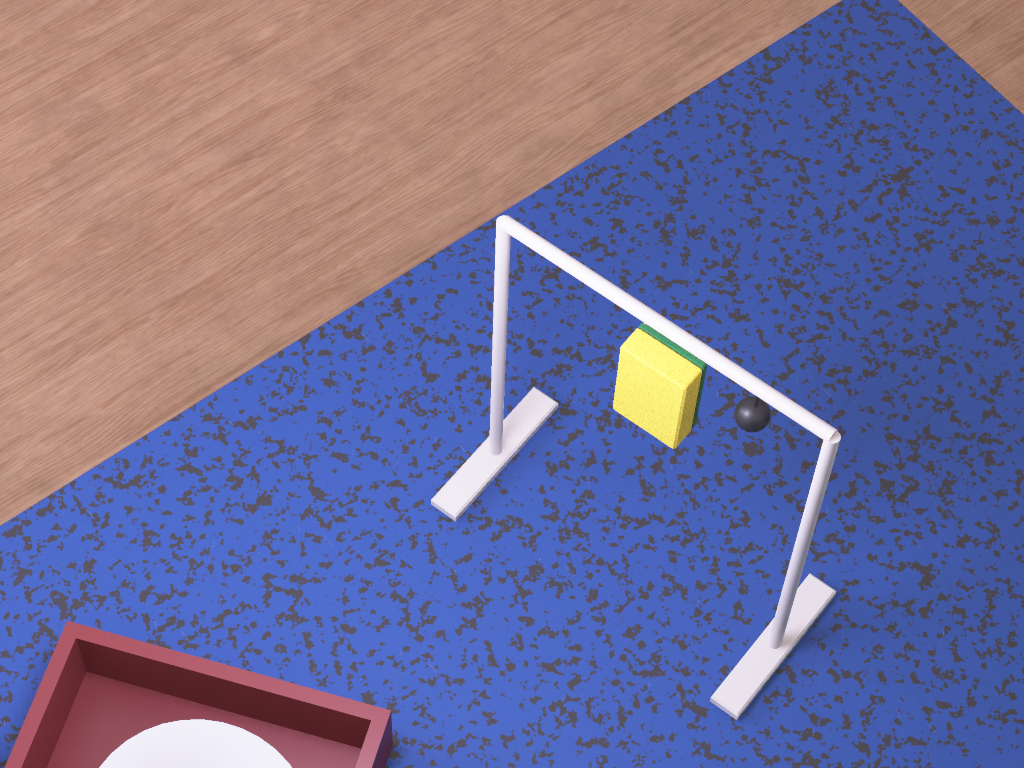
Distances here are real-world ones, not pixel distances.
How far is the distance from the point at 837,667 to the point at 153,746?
624 millimetres

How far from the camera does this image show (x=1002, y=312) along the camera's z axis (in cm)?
236.8

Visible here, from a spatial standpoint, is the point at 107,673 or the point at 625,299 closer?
the point at 625,299

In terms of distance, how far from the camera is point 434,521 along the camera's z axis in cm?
223.1

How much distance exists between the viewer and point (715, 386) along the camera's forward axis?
231.5 centimetres

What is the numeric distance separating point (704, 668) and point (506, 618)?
18.7 cm

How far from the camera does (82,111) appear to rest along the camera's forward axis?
329.4 cm

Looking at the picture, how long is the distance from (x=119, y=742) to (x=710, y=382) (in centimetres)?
66.7

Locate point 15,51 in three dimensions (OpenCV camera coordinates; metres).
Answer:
(-0.703, -0.471, 3.346)

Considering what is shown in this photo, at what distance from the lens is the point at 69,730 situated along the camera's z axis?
6.923 ft

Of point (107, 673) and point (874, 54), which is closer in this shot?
point (107, 673)

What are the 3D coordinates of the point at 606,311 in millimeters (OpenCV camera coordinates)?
(94, -72, 2357)

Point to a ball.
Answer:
[752, 415]

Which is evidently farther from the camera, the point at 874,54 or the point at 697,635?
the point at 874,54

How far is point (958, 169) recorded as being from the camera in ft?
8.07

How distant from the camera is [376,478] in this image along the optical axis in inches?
88.70

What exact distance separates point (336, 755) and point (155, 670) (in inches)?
6.99

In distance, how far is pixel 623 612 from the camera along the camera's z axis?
2.19m
